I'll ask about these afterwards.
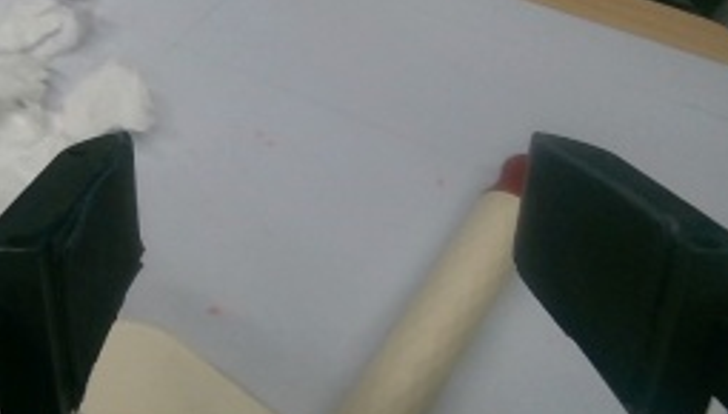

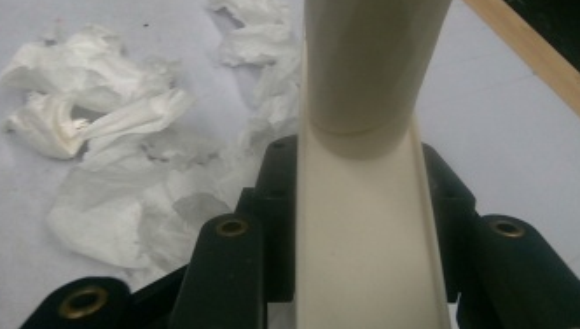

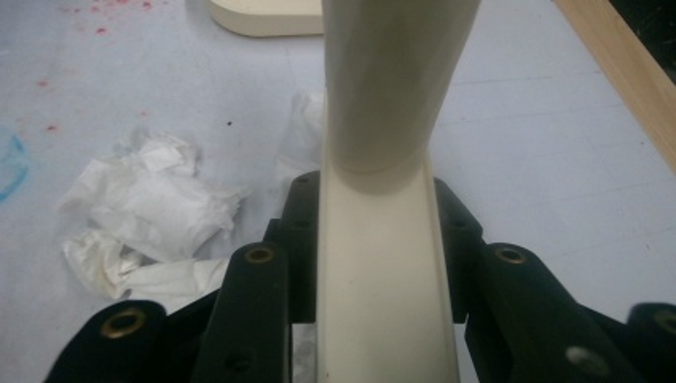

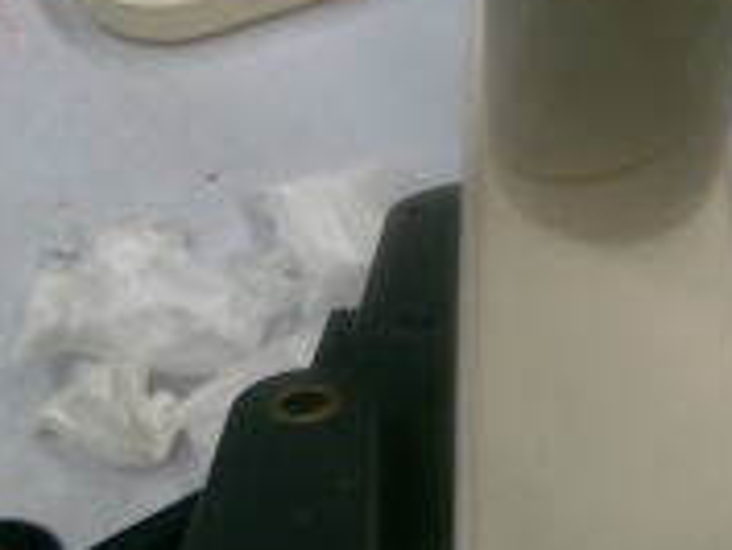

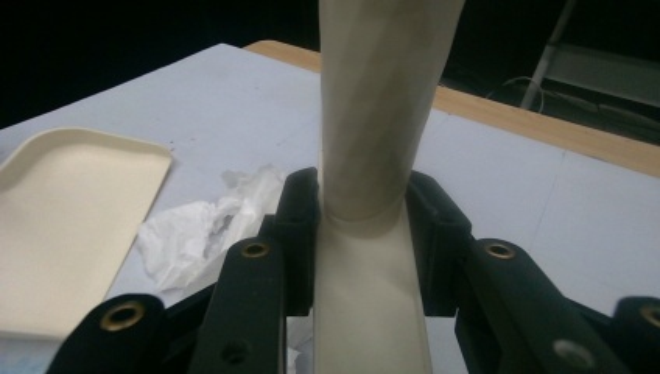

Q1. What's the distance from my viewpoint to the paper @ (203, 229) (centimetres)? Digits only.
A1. 26.4

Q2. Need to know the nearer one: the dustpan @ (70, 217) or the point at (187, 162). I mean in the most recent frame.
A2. dustpan @ (70, 217)

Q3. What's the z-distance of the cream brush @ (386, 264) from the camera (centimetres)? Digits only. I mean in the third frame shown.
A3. 7.7

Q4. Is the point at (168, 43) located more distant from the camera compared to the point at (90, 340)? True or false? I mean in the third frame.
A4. True.

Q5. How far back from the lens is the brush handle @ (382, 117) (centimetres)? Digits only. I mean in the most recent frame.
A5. 6.9

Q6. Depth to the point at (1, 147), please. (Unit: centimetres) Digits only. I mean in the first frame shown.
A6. 20.9

